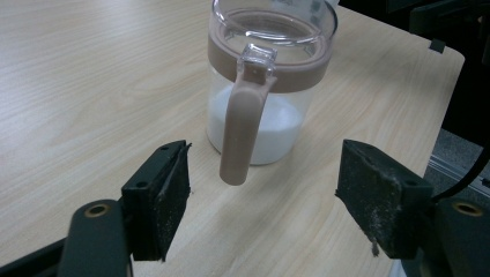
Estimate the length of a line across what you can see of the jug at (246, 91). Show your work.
Actual span ≈ 6.9 cm
Endpoints: (210, 91), (311, 92)
Span in pixels = √((311 − 210)² + (92 − 91)²) = 101 px
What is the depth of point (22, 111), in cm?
21.2
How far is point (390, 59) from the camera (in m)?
0.36
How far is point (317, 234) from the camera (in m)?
0.17
